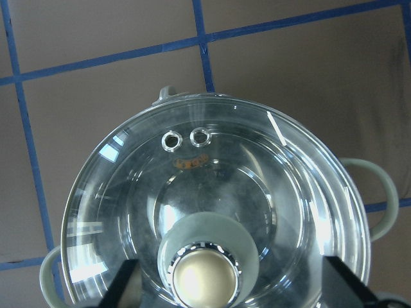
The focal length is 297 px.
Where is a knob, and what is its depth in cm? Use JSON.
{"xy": [205, 276], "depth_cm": 17.2}
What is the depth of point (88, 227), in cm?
25.2
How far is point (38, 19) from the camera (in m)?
0.374
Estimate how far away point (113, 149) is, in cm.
24.5
